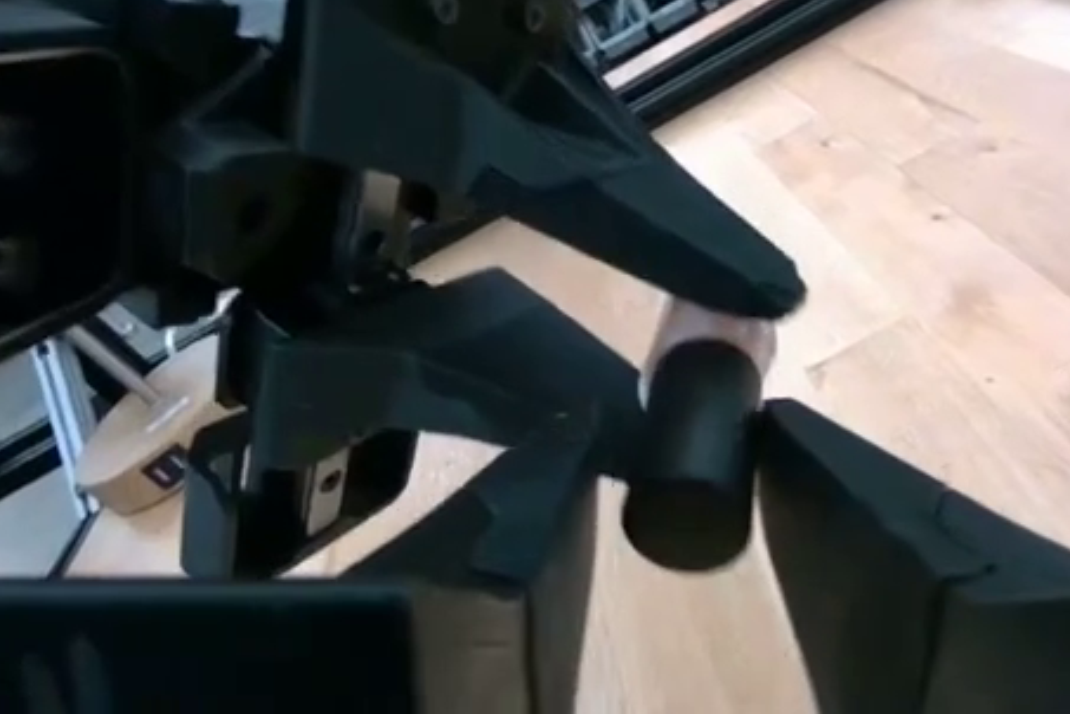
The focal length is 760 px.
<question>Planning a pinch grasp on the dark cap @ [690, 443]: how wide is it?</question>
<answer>1.4 cm</answer>
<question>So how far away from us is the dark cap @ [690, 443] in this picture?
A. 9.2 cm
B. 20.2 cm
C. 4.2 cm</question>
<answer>A.</answer>
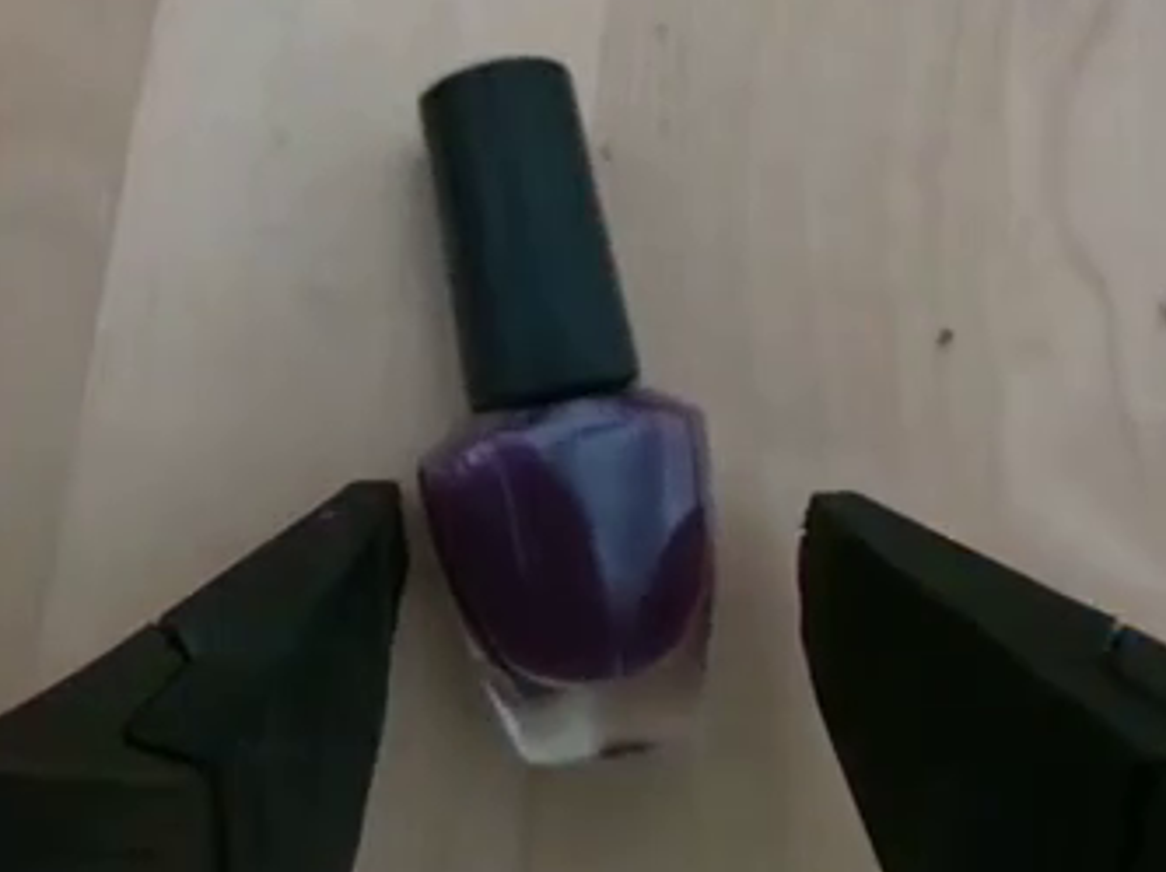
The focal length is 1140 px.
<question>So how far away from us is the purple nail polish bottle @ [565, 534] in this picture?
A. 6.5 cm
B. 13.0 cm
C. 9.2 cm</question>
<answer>C.</answer>
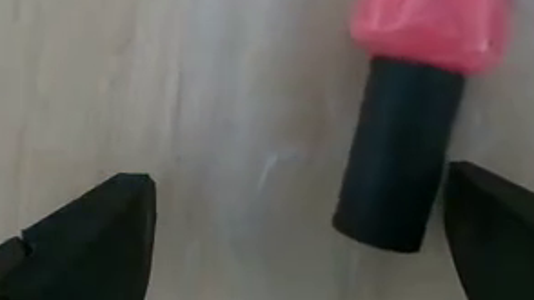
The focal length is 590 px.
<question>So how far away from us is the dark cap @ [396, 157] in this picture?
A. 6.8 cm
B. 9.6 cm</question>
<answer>B.</answer>
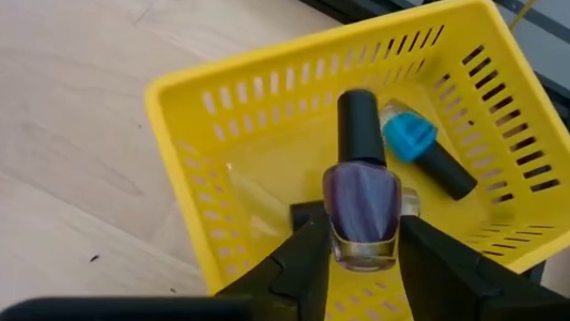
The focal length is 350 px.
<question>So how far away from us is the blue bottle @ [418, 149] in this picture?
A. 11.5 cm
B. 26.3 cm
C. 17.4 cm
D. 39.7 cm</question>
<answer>C.</answer>
